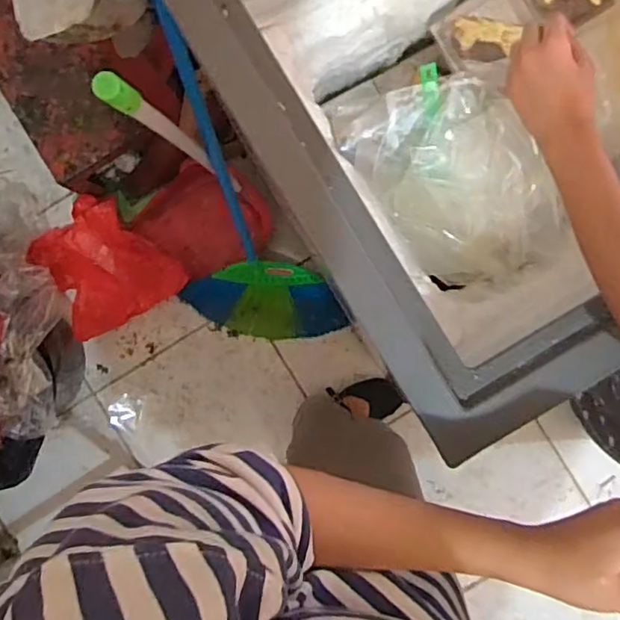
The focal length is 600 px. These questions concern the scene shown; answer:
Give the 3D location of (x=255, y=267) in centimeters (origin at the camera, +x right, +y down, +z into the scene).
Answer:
(-11.3, -8.8, 124.4)

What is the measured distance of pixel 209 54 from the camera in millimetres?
527

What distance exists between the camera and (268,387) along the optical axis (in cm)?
129.1

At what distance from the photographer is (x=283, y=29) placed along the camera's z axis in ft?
2.216

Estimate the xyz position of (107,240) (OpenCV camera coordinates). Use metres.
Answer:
(-0.414, -0.143, 1.222)

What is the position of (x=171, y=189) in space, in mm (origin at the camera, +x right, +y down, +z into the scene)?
(-289, -252, 1246)

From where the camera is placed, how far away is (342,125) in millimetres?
712

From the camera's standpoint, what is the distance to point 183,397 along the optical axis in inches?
51.31

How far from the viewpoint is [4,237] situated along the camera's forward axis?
1.287 metres

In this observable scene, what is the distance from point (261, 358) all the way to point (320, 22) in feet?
2.483

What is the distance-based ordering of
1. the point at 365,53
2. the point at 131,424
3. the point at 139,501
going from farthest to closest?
the point at 131,424 → the point at 365,53 → the point at 139,501

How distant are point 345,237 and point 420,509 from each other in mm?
236

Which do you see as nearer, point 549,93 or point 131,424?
point 549,93

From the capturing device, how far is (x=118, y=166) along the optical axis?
1284mm

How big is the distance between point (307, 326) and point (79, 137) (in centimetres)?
59.1

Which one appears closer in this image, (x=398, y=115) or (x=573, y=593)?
(x=573, y=593)

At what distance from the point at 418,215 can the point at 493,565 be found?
427 millimetres

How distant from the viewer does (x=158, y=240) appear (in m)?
1.278

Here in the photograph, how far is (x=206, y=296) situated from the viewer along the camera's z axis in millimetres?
1284

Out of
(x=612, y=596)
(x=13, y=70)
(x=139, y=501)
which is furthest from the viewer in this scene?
(x=13, y=70)

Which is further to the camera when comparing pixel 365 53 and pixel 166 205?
pixel 166 205

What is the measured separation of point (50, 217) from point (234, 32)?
92.3 centimetres

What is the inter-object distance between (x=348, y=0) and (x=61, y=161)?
664mm
